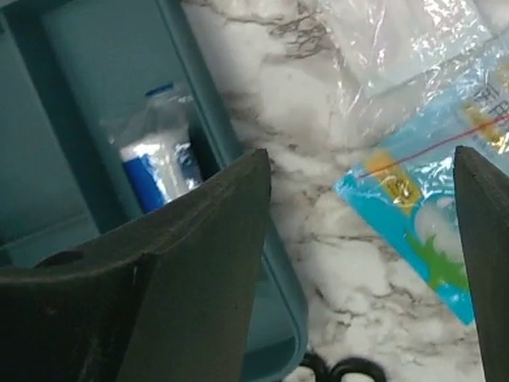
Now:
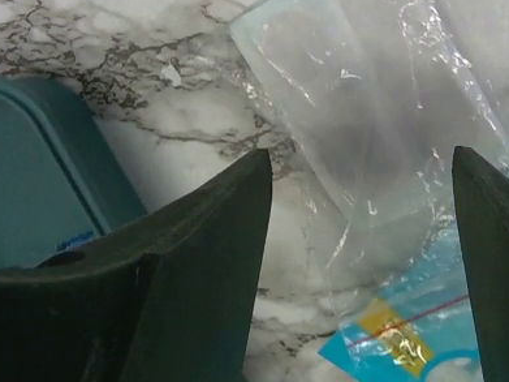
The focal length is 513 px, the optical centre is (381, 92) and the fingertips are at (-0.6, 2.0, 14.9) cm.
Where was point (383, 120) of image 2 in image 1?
[392, 6]
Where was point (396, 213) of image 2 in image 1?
[398, 78]
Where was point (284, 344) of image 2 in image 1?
[306, 194]
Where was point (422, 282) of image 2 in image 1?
[415, 131]
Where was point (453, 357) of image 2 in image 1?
[436, 198]
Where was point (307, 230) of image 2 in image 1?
[331, 97]
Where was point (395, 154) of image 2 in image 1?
[399, 32]
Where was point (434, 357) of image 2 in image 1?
[421, 198]
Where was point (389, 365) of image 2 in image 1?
[388, 206]
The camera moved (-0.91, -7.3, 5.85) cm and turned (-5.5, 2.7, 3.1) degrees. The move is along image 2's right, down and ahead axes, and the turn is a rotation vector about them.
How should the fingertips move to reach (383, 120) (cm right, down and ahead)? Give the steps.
In image 1: (392, 6)
Lens distortion: small
Without the rotation = (392, 6) rotated by (5.5, -2.7, -3.1) degrees = (362, -45)
Parallax in y = -45 - 120 = -165 px
Pixels from centre = -45 - 92 = -137 px
Depth = (focal length · move down - pixels from centre · move ahead) / parallax = (513 · (-7.3) - (-137) · 5.85) / (-165) = (-3744.9 - (-801.45)) / (-165) = -2943.45 / (-165) = 17.8 cm
Right of the camera = (x - centre x) · depth / focal length = (383 - 381) · 17.8 / 513 = 0.1 cm
Down from the camera = (y - centre y) · depth / focal length = (120 - 92) · 17.8 / 513 = 1.0 cm
From the fingertips = (right, down, depth) - fingertips = (0.1, 1.0, 17.8) - (-0.6, 2.0, 14.9) = (0.7, -1.0, 2.9) cm
Would closing now pinch that exact spot? no
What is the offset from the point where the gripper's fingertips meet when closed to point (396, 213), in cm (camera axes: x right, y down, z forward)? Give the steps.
In image 1: (398, 78)
Lens distortion: small
Without the rotation = (398, 78) rotated by (5.5, -2.7, -3.1) degrees = (372, 28)
Parallax in y = 28 - 213 = -185 px
Pixels from centre = 28 - 92 = -64 px
Depth = (focal length · move down - pixels from centre · move ahead) / parallax = (513 · (-7.3) - (-64) · 5.85) / (-185) = (-3744.9 - (-374.4)) / (-185) = -3370.5 / (-185) = 18.2 cm
Right of the camera = (x - centre x) · depth / focal length = (396 - 381) · 18.2 / 513 = 0.5 cm
Down from the camera = (y - centre y) · depth / focal length = (213 - 92) · 18.2 / 513 = 4.3 cm
From the fingertips = (right, down, depth) - fingertips = (0.5, 4.3, 18.2) - (-0.6, 2.0, 14.9) = (1.1, 2.3, 3.3) cm
Would closing now pinch that exact spot? no
